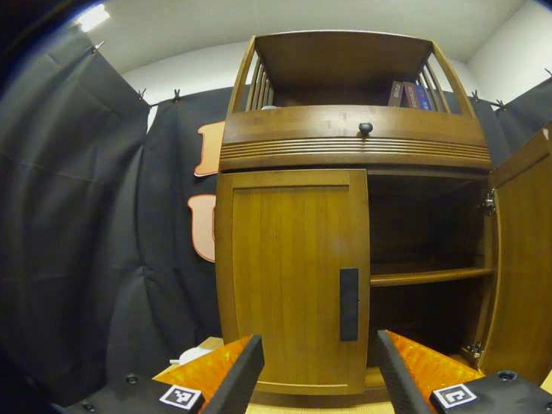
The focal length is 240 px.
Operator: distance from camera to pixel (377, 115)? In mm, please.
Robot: 425 millimetres
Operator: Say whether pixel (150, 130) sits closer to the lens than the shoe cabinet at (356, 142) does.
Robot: nope
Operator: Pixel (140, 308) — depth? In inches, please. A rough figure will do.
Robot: 33 inches
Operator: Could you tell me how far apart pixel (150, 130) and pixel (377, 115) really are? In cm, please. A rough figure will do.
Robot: 116 centimetres
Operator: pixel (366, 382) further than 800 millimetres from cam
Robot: nope
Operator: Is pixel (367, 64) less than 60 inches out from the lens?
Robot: yep
